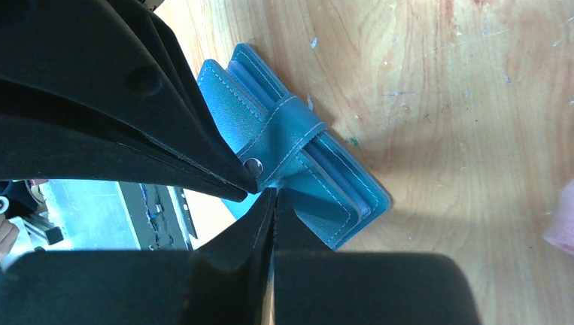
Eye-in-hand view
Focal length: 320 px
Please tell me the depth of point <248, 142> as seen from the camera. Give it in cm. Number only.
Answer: 14.8
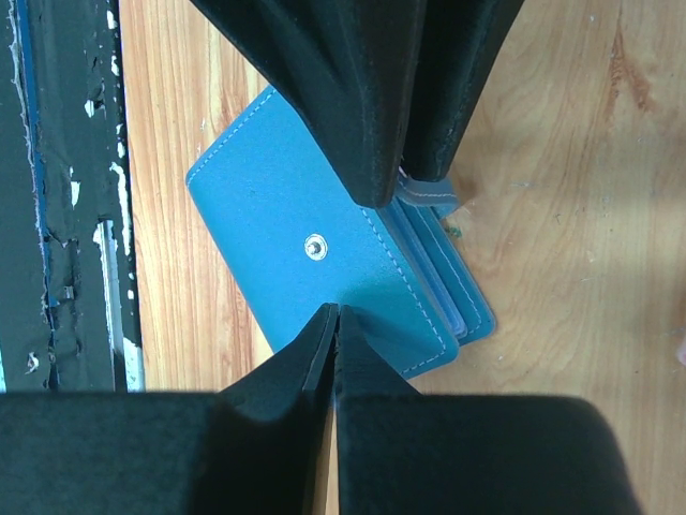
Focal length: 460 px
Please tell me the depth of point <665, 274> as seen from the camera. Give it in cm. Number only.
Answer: 13.1
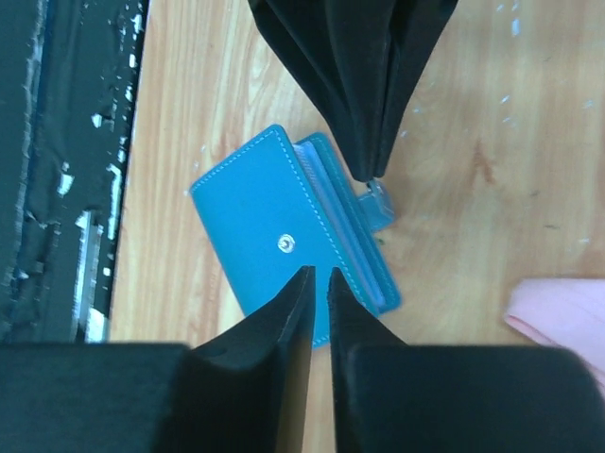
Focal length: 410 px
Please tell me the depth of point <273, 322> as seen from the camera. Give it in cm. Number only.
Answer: 9.4
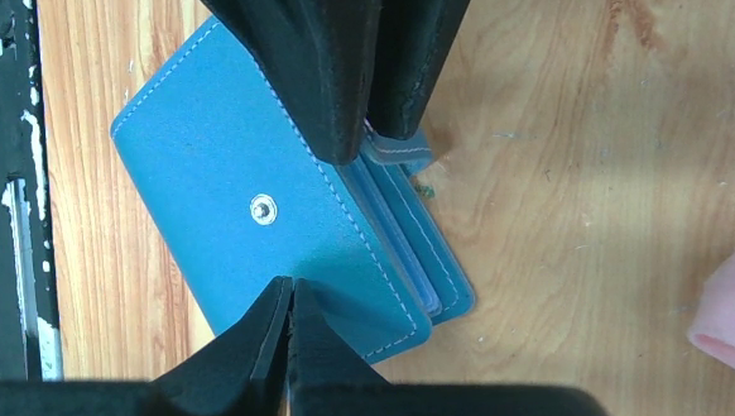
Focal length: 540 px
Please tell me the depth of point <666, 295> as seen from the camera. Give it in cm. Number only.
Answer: 14.4
